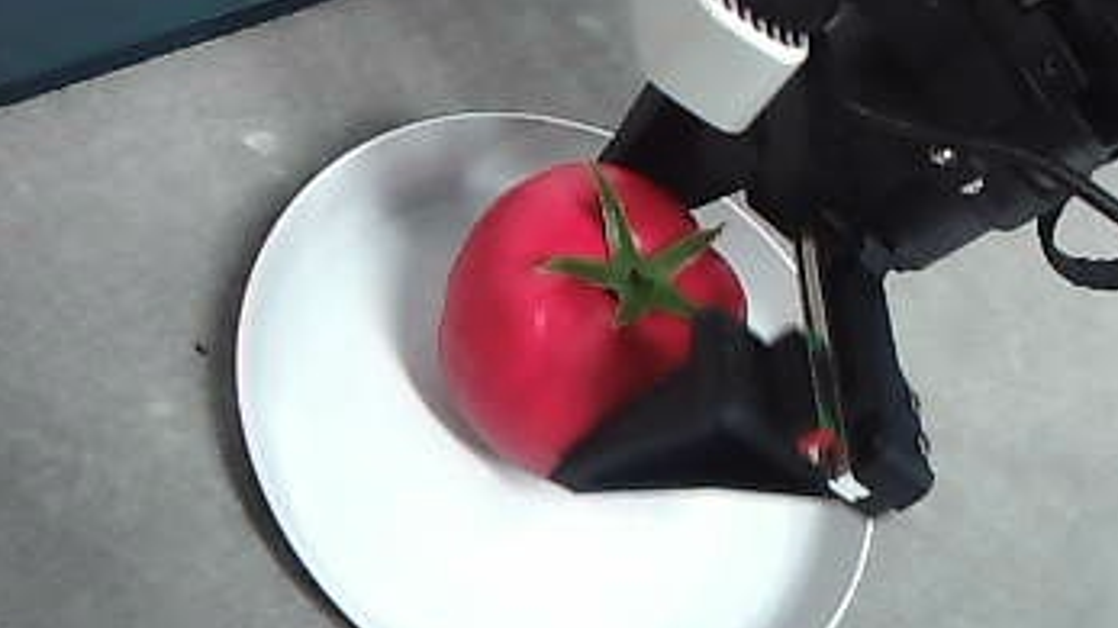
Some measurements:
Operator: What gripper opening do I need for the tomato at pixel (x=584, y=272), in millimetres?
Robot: Approx. 73 mm.
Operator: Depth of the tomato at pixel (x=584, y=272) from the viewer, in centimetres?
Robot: Approx. 34.1 cm.
